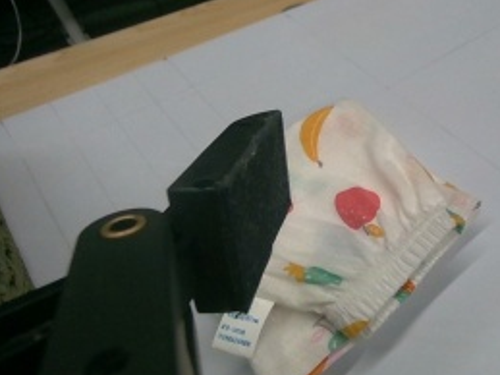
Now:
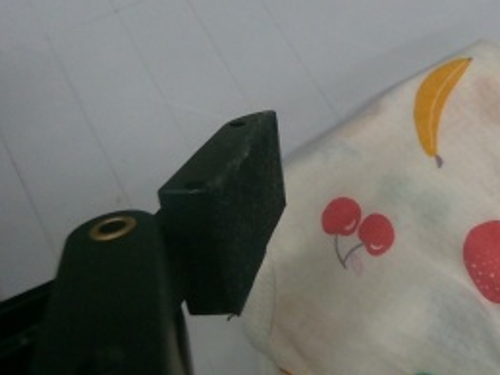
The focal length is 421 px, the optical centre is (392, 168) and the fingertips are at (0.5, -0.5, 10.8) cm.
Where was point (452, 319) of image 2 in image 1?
[330, 242]
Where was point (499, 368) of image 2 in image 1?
[359, 258]
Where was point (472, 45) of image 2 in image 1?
[335, 101]
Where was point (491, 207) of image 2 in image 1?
[354, 182]
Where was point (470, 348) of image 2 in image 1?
[341, 254]
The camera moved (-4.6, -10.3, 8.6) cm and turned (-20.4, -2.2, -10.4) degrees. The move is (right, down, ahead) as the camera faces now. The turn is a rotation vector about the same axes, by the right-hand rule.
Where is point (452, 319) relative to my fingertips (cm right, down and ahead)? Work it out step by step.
Match in image 1: (330, 242)
Lens distortion: small
With the camera's turn undone = (330, 242) rotated by (20.4, 2.2, 10.4) degrees = (348, 80)
Disparity in y = 80 - 319 = -239 px
Pixels from centre = 80 - 168 = -88 px
Depth = (focal length * move down - pixels from centre * move ahead) / disparity = (421 * (-10.3) - (-88) * 8.6) / (-239) = (-4336.3 - (-756.8)) / (-239) = -3579.5 / (-239) = 15.0 cm
Right of the camera = (x - centre x) * depth / focal length = (452 - 392) * 15.0 / 421 = 2.1 cm
Down from the camera = (y - centre y) * depth / focal length = (319 - 168) * 15.0 / 421 = 5.4 cm
From the fingertips = (right, down, depth) - fingertips = (2.1, 5.4, 15.0) - (0.5, -0.5, 10.8) = (1.6, 5.9, 4.2) cm
Would the fingertips close on that exact spot? no
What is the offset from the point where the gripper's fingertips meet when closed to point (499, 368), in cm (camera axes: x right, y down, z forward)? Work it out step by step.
Match in image 1: (359, 258)
Lens distortion: small
With the camera's turn undone = (359, 258) rotated by (20.4, 2.2, 10.4) degrees = (374, 101)
Disparity in y = 101 - 368 = -267 px
Pixels from centre = 101 - 168 = -67 px
Depth = (focal length * move down - pixels from centre * move ahead) / disparity = (421 * (-10.3) - (-67) * 8.6) / (-267) = (-4336.3 - (-576.2)) / (-267) = -3760.1 / (-267) = 14.1 cm
Right of the camera = (x - centre x) * depth / focal length = (499 - 392) * 14.1 / 421 = 3.6 cm
Down from the camera = (y - centre y) * depth / focal length = (368 - 168) * 14.1 / 421 = 6.7 cm
From the fingertips = (right, down, depth) - fingertips = (3.6, 6.7, 14.1) - (0.5, -0.5, 10.8) = (3.1, 7.2, 3.3) cm
Would the fingertips close on that exact spot? no
